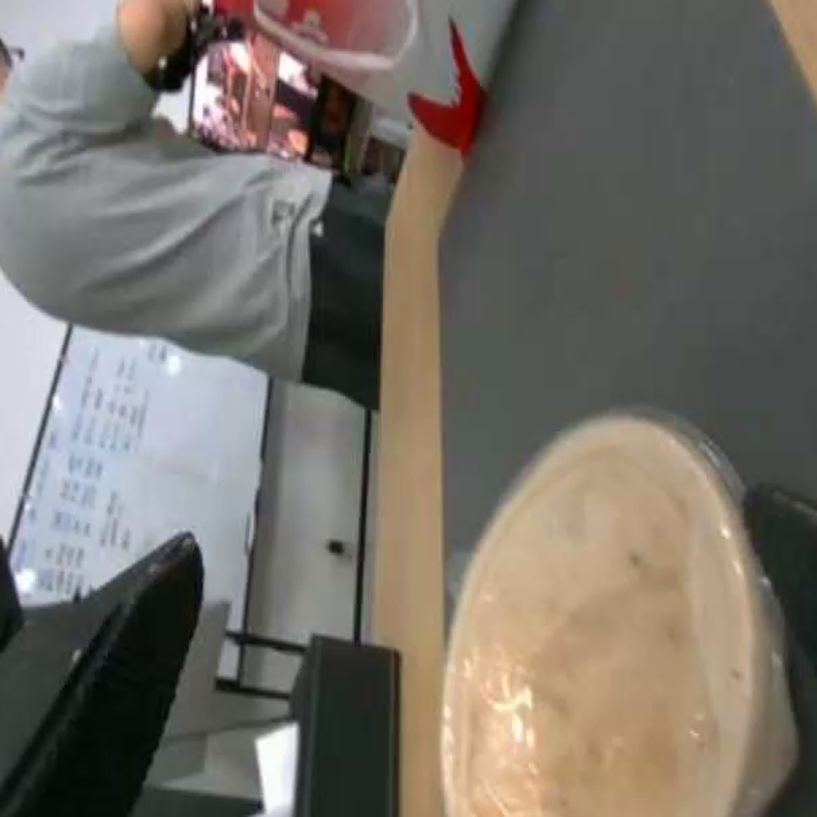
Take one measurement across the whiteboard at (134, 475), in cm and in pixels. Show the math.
Real span ≈ 107.8 cm
Endpoints: (33, 464), (256, 490)
Apparent span = sqrt((256 - 33)^2 + (490 - 464)^2) = 225 px
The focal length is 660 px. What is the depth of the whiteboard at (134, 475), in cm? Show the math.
Distance from the camera = focal length * real span / apparent span = 660 * 107.8 / 225 = 316.2 cm
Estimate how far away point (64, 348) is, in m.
3.388
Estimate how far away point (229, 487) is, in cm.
348.5
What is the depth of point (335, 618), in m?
3.526
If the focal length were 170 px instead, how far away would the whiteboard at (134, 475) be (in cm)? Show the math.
Distance from the camera = focal length * real span / apparent span = 170 * 107.8 / 225 = 81.4 cm
